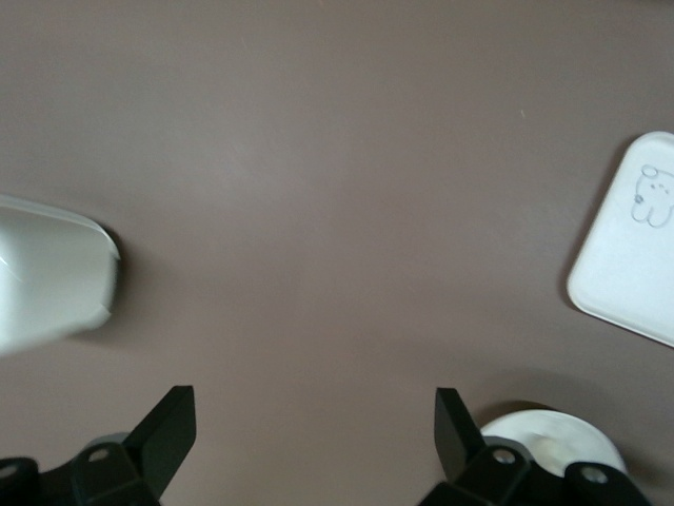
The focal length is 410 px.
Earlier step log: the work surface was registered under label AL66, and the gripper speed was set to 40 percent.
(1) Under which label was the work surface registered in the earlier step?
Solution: The label was AL66.
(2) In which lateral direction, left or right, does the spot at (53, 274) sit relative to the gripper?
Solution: left
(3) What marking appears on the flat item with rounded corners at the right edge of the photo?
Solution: It bears a simple line drawing of a cartoon animal.
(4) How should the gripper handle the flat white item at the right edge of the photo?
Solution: It should grasp the item gently by its opposite edges to avoid scratching its surface.
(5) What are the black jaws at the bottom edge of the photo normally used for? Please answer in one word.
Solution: Gripping
